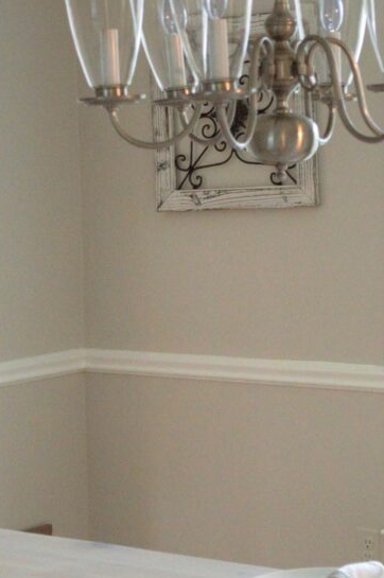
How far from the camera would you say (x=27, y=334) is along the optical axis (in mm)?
4329

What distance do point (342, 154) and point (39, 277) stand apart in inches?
41.9

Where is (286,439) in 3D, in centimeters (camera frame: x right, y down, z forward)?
(29, 46, 414)

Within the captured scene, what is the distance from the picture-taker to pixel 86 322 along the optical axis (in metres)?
4.57

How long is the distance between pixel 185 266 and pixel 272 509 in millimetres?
809

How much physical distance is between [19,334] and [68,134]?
69cm

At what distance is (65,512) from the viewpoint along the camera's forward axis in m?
4.49

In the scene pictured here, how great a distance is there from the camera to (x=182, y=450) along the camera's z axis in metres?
4.36

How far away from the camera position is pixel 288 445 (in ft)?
13.6

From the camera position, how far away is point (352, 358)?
4004 millimetres

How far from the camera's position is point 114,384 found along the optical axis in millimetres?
4513

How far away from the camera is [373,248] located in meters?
3.95

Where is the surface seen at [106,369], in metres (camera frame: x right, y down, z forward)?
(-0.28, 0.27, 4.52)

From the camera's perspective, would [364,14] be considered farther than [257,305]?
No

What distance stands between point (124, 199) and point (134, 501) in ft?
3.25

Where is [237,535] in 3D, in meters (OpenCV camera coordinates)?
(0.14, 0.77, 4.25)

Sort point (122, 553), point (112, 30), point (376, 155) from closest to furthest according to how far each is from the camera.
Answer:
point (112, 30)
point (122, 553)
point (376, 155)

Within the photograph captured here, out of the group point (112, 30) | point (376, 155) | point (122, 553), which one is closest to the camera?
point (112, 30)

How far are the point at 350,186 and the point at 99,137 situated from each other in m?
0.94

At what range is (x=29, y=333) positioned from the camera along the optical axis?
14.2ft

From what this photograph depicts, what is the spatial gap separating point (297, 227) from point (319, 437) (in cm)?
63

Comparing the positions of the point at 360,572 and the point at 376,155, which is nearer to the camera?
the point at 360,572

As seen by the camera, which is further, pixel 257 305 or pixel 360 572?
pixel 257 305
